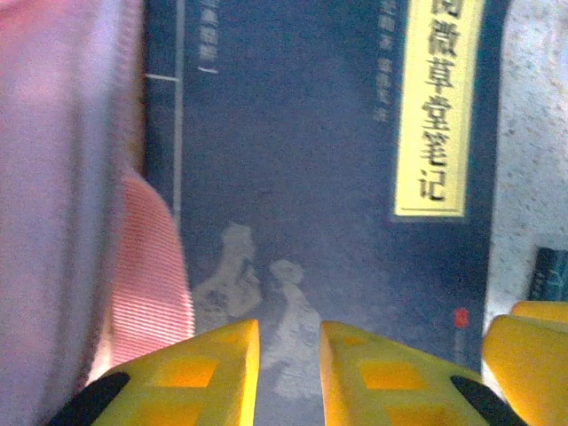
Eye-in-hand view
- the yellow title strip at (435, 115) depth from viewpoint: 5 in
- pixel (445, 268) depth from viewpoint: 5 in
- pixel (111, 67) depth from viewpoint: 3 in
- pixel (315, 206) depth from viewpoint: 5 in
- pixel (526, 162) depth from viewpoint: 7 in
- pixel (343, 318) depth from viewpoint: 5 in
